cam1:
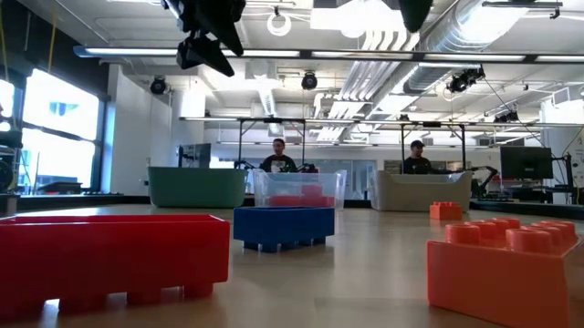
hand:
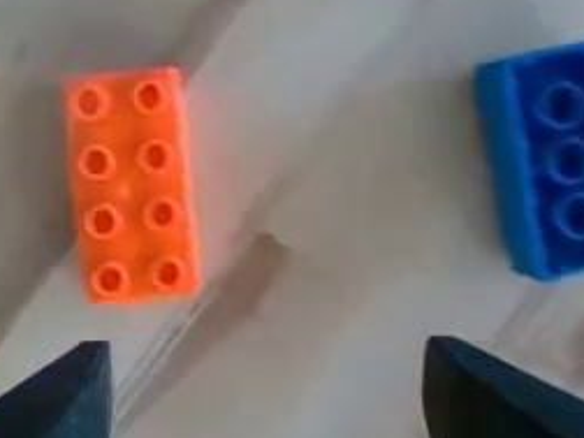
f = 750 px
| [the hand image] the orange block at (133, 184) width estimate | 34 mm |
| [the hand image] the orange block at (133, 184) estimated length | 63 mm |
